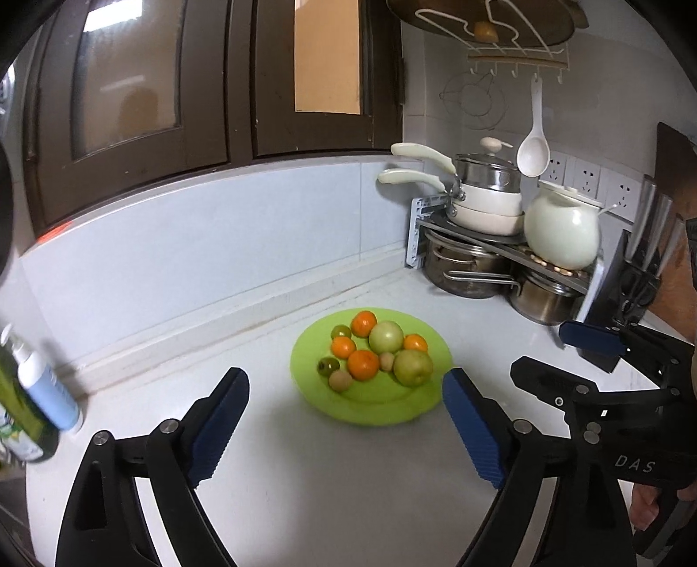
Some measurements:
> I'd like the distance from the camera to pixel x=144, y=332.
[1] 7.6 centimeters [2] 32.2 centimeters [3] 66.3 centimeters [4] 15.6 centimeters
2
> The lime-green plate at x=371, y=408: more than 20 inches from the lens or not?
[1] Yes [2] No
2
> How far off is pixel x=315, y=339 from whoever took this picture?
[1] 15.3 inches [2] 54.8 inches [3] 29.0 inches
1
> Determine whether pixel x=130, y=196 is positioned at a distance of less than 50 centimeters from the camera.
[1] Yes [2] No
1
